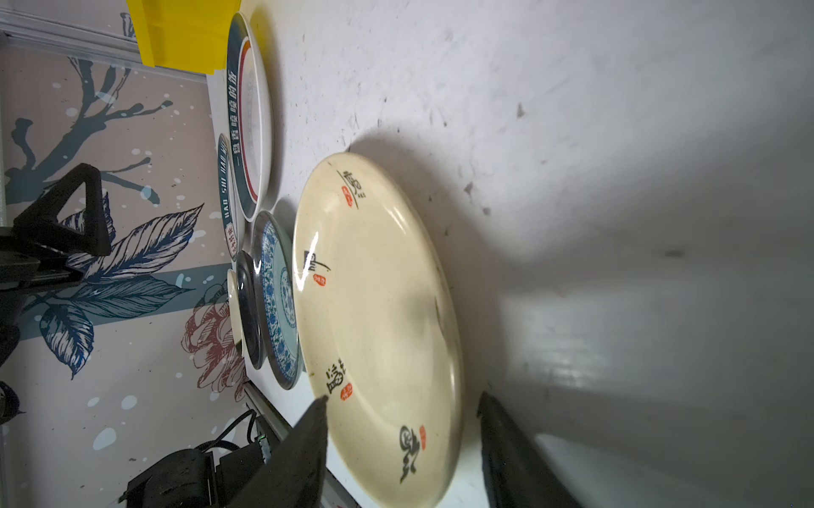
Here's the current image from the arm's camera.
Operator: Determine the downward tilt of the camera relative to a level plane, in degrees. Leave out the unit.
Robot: 37
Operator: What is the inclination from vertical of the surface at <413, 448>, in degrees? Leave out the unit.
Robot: 66
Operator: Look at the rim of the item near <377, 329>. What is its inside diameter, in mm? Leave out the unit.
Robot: 135
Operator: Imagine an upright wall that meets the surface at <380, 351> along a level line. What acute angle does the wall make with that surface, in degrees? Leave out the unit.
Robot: 89
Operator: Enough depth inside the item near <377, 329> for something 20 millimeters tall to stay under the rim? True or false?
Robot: false
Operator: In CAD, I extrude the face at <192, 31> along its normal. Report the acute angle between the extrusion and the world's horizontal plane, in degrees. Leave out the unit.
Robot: 5
